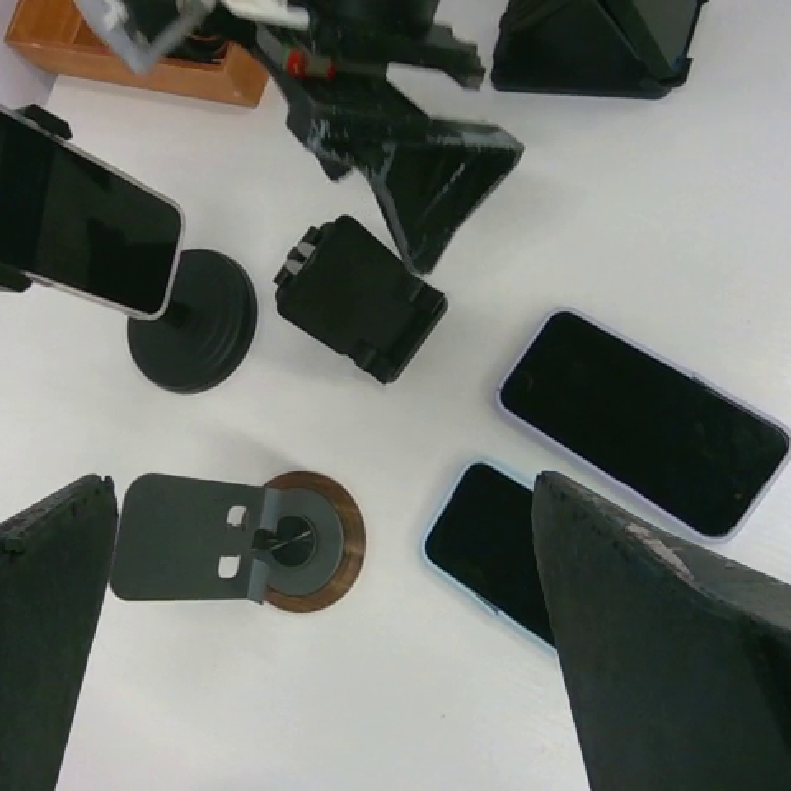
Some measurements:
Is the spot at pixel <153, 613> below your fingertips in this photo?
yes

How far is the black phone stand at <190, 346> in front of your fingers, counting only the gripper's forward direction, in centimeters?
approx. 28.8 centimeters

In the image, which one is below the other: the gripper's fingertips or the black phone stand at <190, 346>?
the gripper's fingertips

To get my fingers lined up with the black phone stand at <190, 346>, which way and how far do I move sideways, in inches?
left by 4.0 inches

